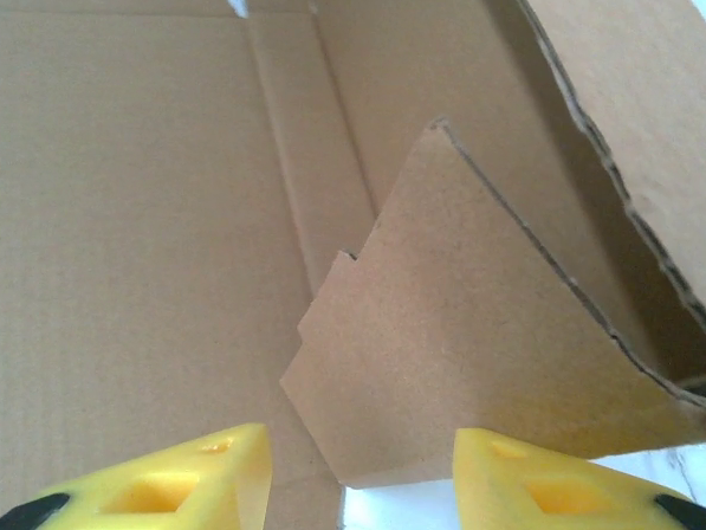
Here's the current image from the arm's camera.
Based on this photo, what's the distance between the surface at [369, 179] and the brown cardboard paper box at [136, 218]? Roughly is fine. 117 mm.
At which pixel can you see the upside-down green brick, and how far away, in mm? This image doesn't seem to have an upside-down green brick in it.
